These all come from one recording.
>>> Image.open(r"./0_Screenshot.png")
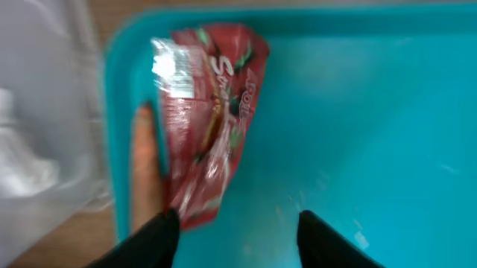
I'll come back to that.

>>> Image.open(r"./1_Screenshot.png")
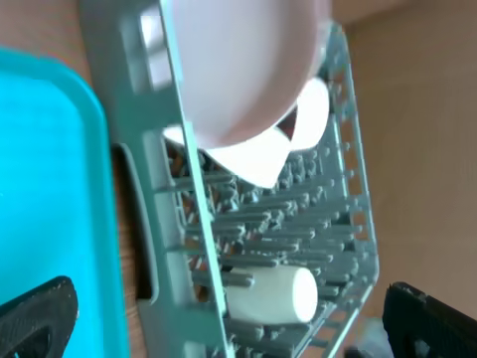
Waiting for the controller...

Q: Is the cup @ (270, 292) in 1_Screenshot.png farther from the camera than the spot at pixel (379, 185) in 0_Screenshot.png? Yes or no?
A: yes
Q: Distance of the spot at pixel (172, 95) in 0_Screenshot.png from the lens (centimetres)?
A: 14.8 centimetres
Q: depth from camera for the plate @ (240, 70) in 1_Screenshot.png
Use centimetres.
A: 28.8 centimetres
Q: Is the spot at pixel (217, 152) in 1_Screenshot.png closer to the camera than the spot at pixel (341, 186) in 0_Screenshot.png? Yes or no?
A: no
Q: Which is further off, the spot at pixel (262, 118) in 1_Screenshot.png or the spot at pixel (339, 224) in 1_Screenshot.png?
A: the spot at pixel (339, 224) in 1_Screenshot.png
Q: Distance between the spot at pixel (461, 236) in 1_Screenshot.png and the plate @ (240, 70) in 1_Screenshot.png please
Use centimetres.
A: 69.0 centimetres
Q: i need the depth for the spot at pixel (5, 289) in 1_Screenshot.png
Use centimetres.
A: 22.7 centimetres
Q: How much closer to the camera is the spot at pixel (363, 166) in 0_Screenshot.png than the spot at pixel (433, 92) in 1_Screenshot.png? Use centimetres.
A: 57.9 centimetres
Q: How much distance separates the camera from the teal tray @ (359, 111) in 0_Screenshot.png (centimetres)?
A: 14.9 centimetres
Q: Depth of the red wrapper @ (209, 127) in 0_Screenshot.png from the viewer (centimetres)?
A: 13.8 centimetres
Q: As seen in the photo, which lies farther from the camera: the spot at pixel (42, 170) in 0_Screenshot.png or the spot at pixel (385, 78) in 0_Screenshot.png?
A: the spot at pixel (42, 170) in 0_Screenshot.png
